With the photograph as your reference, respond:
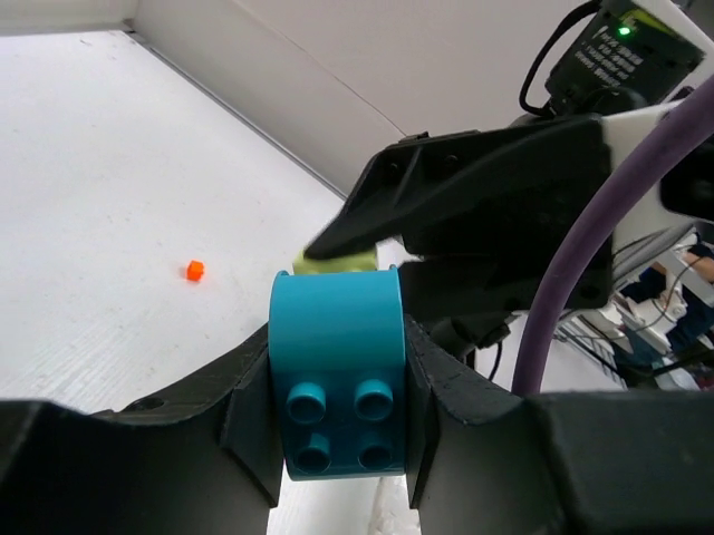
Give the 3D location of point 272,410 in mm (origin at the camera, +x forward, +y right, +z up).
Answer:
(111, -22, -35)

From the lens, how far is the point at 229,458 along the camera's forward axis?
7.6 cm

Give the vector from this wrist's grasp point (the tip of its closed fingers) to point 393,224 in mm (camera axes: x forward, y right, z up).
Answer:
(22, 19, 36)

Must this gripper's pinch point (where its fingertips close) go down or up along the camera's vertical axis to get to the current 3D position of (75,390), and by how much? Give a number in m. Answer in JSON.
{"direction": "down", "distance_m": 0.079}

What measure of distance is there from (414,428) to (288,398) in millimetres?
30

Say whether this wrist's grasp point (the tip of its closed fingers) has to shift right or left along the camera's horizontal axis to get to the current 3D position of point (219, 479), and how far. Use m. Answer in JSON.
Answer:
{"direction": "left", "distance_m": 0.017}

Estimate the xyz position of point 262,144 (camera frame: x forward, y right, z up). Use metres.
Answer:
(0.789, -0.177, 0.235)

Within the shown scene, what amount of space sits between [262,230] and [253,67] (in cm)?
39.0

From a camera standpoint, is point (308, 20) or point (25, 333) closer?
point (25, 333)

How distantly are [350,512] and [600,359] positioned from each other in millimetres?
838

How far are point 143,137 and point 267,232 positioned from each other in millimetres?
215

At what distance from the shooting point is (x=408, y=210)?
0.17 m

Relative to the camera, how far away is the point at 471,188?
17.4 centimetres

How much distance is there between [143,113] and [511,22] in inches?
23.22

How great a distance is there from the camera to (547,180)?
0.17 m

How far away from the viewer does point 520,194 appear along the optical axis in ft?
0.64

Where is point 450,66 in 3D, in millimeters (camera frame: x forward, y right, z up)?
(746, 155, 357)

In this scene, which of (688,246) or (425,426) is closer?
(425,426)

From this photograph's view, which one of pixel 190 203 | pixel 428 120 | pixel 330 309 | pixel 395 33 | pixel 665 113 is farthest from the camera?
pixel 428 120

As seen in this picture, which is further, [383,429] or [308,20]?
[308,20]

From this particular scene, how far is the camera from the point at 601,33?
0.21 meters

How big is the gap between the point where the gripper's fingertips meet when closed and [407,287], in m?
0.07

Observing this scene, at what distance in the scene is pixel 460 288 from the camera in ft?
0.65

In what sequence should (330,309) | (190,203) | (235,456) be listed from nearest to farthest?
(235,456), (330,309), (190,203)

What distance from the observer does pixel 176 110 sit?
698mm

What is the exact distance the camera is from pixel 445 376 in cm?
8.9
